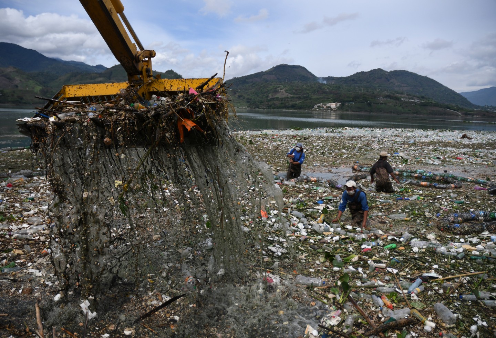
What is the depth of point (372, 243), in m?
5.16
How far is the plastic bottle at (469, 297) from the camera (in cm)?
368.8
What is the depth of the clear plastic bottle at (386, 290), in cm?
393.2
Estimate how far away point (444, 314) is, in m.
3.39
